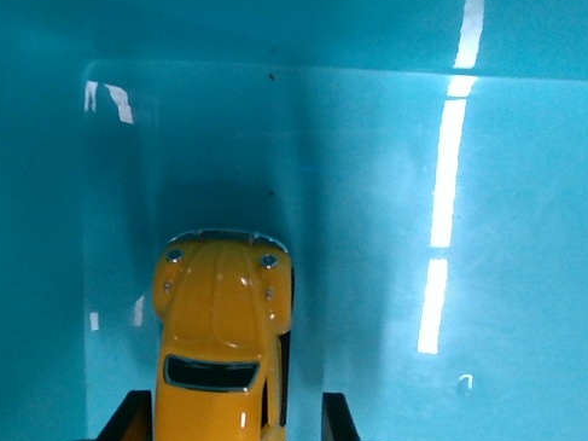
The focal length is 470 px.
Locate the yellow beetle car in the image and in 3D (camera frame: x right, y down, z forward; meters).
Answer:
[222,378], at (-0.019, 0.043, 0.123)

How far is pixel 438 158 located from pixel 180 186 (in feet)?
0.277

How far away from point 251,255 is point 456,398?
0.296ft

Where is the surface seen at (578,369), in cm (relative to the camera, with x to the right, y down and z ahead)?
(9.5, 5.0, 15.9)

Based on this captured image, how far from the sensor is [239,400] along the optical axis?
122 millimetres

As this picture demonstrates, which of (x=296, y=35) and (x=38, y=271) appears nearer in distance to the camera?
(x=296, y=35)

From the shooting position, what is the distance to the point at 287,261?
143 millimetres

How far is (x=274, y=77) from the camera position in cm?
14.9

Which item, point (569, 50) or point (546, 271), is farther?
point (546, 271)

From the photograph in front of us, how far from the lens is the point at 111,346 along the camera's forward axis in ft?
0.557

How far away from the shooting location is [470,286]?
0.515ft

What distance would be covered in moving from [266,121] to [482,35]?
66 mm

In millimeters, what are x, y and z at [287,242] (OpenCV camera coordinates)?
(-2, 7, 158)

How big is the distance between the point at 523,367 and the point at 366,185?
0.082 m

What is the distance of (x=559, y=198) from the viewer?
0.491ft

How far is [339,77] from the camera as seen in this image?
147 millimetres

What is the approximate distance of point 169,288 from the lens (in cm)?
13.8
